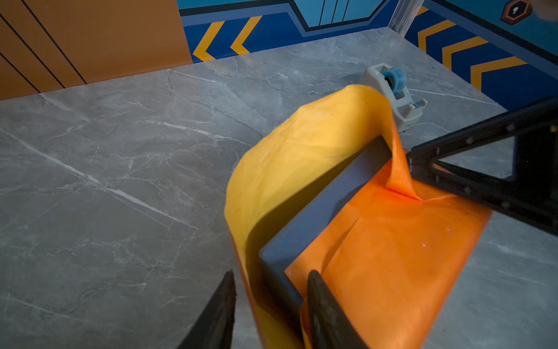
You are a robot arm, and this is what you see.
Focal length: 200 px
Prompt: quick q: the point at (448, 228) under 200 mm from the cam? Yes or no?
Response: Yes.

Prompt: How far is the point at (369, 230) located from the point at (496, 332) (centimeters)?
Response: 23.0 cm

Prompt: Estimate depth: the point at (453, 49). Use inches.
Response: Approximately 19.3 in.

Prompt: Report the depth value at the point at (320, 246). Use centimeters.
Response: Close to 10.6 cm.

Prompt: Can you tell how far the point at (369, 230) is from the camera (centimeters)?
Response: Estimated at 11.1 cm.

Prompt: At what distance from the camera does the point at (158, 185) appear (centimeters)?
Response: Maybe 26.0 cm.

